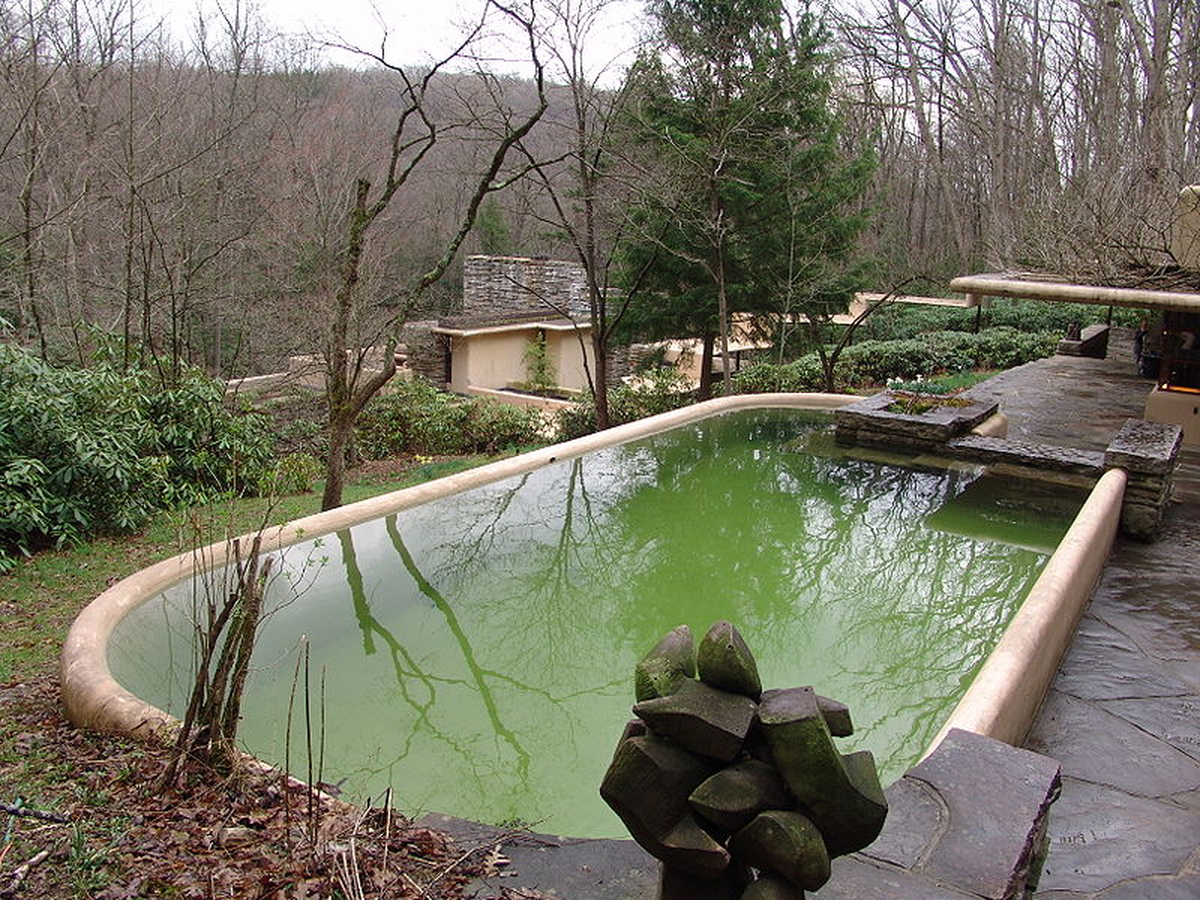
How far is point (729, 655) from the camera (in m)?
2.053
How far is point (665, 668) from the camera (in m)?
2.178
